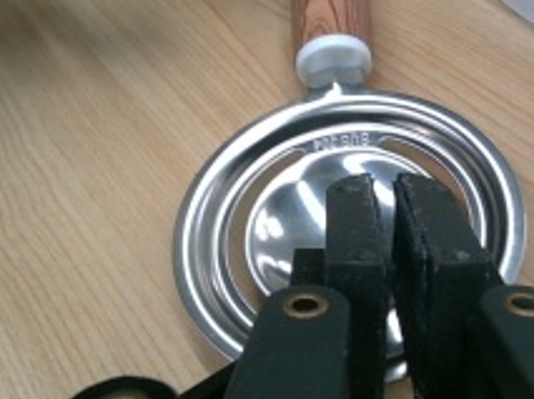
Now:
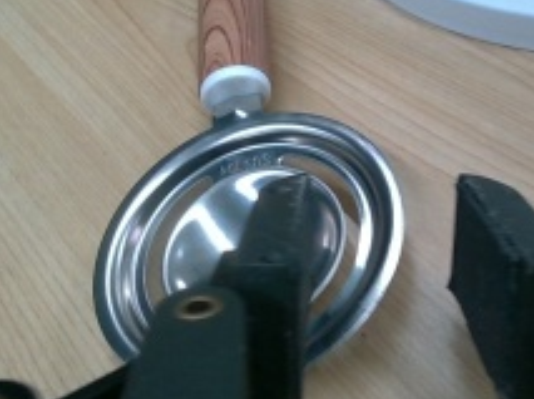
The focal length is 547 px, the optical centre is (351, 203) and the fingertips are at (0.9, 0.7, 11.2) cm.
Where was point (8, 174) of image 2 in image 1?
[81, 188]
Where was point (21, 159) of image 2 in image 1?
[95, 171]
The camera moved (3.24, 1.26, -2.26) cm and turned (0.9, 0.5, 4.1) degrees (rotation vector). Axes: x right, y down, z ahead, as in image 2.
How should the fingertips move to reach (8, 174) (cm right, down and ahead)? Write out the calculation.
Match in image 1: (81, 188)
Lens distortion: small
Without the rotation = (81, 188) rotated by (-0.9, -0.5, -4.1) degrees = (75, 216)
Disparity in x = 75 - 8 = 67 px
Pixels from centre = 75 - 351 = -276 px
Depth = (focal length · move right - pixels from centre · move ahead) / disparity = (547 · 3.24 - (-276) · (-2.26)) / 67 = (1772.28 - 623.76) / 67 = 1148.52 / 67 = 17.1 cm
Right of the camera = (x - centre x) · depth / focal length = (8 - 351) · 17.1 / 547 = -10.7 cm
Down from the camera = (y - centre y) · depth / focal length = (174 - 203) · 17.1 / 547 = -0.9 cm
From the fingertips = (right, down, depth) - fingertips = (-10.7, -0.9, 17.1) - (0.9, 0.7, 11.2) = (-11.6, -1.6, 5.9) cm
Between the fingers? no
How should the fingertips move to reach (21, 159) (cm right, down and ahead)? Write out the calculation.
Match in image 1: (95, 171)
Lens distortion: small
Without the rotation = (95, 171) rotated by (-0.9, -0.5, -4.1) degrees = (88, 198)
Disparity in x = 88 - 21 = 67 px
Pixels from centre = 88 - 351 = -263 px
Depth = (focal length · move right - pixels from centre · move ahead) / disparity = (547 · 3.24 - (-263) · (-2.26)) / 67 = (1772.28 - 594.38) / 67 = 1177.9 / 67 = 17.6 cm
Right of the camera = (x - centre x) · depth / focal length = (21 - 351) · 17.6 / 547 = -10.6 cm
Down from the camera = (y - centre y) · depth / focal length = (159 - 203) · 17.6 / 547 = -1.4 cm
From the fingertips = (right, down, depth) - fingertips = (-10.6, -1.4, 17.6) - (0.9, 0.7, 11.2) = (-11.5, -2.1, 6.4) cm
Between the fingers? no
